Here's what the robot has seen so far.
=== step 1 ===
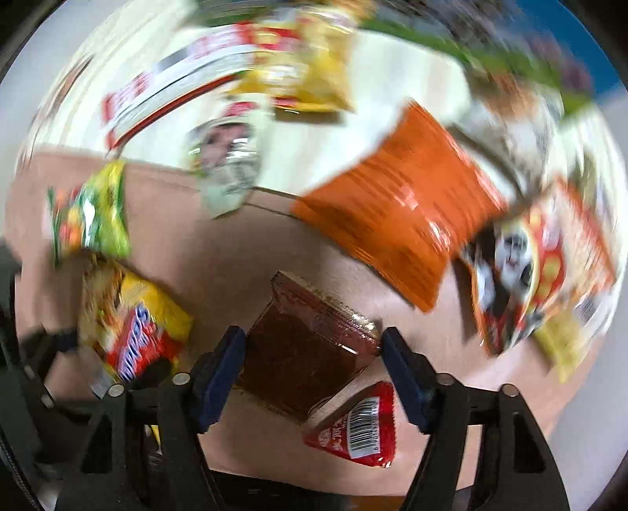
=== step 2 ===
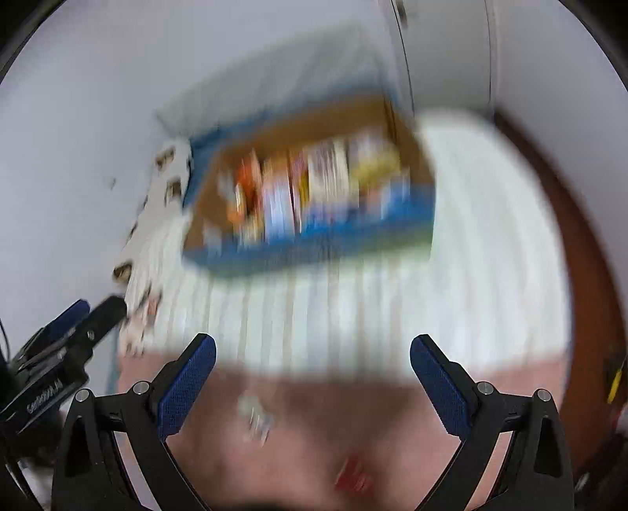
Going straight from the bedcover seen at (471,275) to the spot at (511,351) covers 12.3 centimetres.
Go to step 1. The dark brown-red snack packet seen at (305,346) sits 10.3 centimetres from the camera.
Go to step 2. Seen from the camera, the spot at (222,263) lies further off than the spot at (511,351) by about 12.7 centimetres.
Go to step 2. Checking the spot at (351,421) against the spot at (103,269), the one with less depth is the spot at (351,421).
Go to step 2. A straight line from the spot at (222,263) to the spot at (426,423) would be 36.5 centimetres long.
